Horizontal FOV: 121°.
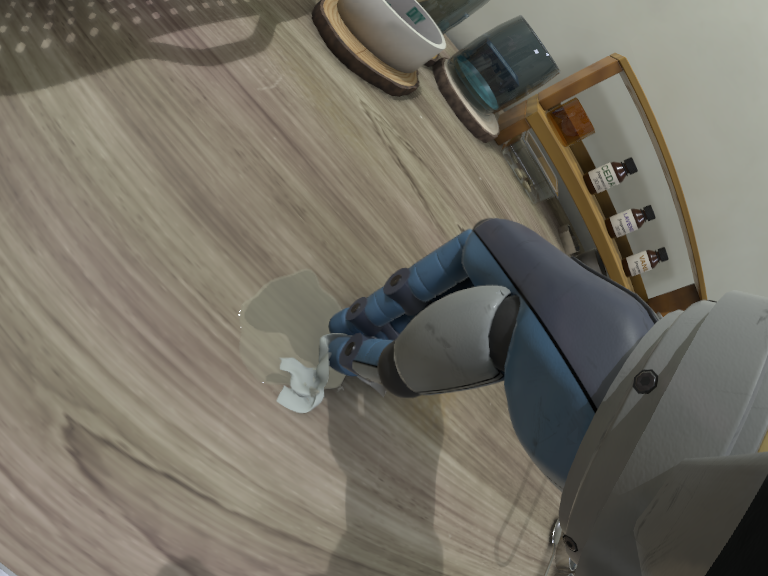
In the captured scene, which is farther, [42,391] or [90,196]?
[90,196]

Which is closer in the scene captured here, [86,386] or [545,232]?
[86,386]

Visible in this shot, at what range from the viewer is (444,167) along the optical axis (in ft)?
0.96

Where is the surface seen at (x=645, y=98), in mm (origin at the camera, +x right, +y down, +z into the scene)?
(337, -244, 339)

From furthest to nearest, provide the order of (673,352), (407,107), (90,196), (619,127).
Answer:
(619,127) > (407,107) > (90,196) > (673,352)

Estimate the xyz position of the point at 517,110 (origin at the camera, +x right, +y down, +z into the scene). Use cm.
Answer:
(18.8, -25.0, 44.6)

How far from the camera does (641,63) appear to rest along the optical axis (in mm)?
390

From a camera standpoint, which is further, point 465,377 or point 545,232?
point 545,232

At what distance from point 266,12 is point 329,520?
0.30m

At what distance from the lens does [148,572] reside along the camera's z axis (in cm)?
7.3

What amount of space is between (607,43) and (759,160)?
0.36 metres

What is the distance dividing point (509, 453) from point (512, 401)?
20.0 centimetres

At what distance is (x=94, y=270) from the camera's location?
9.4cm

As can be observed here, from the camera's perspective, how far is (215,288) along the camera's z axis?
0.13 m

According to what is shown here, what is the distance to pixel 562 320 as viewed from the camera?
0.07m

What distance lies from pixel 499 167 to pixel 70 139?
41.0 centimetres

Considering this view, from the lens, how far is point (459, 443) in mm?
198

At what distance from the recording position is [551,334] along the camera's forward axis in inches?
2.52

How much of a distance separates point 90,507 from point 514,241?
15.0cm

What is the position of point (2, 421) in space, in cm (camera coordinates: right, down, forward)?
(-11.1, 3.9, 5.8)

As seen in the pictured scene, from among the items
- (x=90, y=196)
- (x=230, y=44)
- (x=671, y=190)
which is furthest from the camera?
(x=671, y=190)

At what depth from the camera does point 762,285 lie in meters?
0.49

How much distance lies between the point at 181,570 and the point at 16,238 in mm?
122
